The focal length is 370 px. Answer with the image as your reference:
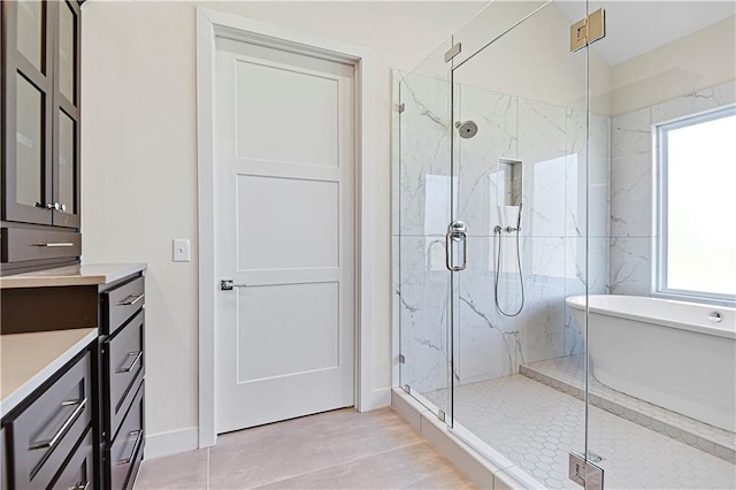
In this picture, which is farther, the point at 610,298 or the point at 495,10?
the point at 610,298

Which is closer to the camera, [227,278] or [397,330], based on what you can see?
[227,278]

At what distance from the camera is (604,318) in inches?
90.7

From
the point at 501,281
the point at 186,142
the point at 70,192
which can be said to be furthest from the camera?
the point at 501,281

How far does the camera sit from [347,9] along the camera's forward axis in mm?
2283

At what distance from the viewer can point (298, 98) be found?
2248 millimetres

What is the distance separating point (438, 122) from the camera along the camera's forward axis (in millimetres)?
2422

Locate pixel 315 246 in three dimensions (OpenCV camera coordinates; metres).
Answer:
(-0.33, 0.01, 2.32)

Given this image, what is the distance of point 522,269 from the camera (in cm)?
273

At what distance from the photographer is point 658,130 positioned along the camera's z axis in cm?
245

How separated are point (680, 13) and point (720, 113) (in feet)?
2.22

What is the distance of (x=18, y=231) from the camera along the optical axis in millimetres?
1196

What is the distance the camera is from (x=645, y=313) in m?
2.59

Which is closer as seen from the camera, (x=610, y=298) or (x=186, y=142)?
(x=186, y=142)

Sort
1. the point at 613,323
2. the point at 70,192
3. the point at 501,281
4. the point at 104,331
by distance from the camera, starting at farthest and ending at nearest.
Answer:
the point at 501,281, the point at 613,323, the point at 70,192, the point at 104,331

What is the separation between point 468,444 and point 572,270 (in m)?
1.69

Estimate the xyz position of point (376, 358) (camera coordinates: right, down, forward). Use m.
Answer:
(0.06, 0.76, 2.46)

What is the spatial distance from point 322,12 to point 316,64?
29 cm

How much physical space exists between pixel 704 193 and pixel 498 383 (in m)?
1.75

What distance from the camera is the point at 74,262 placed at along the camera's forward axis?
5.47 feet

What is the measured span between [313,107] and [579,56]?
1.64 metres

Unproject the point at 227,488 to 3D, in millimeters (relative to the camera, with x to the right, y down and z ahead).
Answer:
(-625, 1080, 1629)

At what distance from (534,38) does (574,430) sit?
97.2 inches
